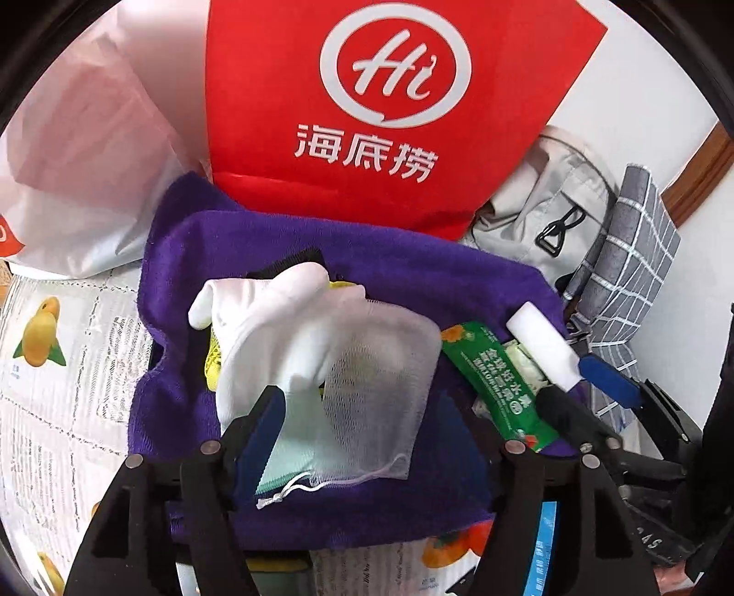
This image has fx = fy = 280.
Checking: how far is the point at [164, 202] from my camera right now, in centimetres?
Close to 15.8 cm.
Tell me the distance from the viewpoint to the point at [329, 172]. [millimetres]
It's 180 mm away.
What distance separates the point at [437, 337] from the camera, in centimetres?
About 19.0 cm from the camera.
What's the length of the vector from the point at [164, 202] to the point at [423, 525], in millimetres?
approx 281 mm
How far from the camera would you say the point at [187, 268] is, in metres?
About 0.158 m from the camera.
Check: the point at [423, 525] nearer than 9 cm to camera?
No
